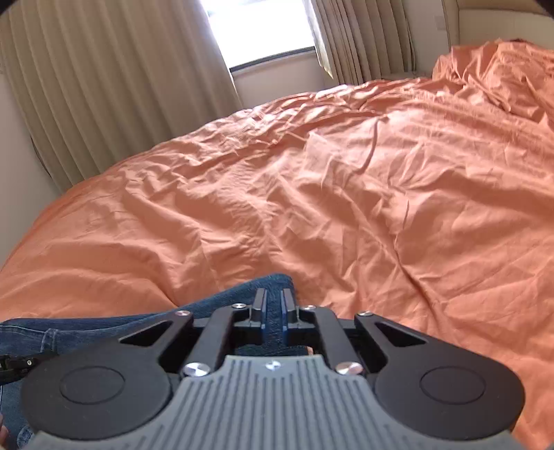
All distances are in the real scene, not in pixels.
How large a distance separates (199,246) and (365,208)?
0.191 meters

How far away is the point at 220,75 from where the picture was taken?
122.0 cm

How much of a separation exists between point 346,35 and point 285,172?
138.3 centimetres

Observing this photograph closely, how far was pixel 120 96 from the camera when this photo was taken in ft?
3.823

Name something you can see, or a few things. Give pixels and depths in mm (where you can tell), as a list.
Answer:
- bed (346, 207): 276 mm
- bright window (256, 31)

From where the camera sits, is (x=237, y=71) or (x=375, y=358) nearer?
(x=375, y=358)

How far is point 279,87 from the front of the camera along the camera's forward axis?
141.9 centimetres

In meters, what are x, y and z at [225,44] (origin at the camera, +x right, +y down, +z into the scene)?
(-0.307, -1.186, 1.293)

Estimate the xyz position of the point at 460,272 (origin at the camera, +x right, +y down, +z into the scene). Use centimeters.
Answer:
(16.1, 3.6, 17.9)

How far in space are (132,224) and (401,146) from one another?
472 mm

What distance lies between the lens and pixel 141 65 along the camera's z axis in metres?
1.095

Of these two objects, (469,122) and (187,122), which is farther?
(187,122)

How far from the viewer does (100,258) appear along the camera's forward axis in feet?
1.119

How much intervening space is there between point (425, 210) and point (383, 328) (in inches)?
8.29

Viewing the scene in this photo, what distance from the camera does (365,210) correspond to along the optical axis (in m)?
0.265

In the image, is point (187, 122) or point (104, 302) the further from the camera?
point (187, 122)

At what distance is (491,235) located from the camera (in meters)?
0.189

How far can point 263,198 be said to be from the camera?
1.123 ft
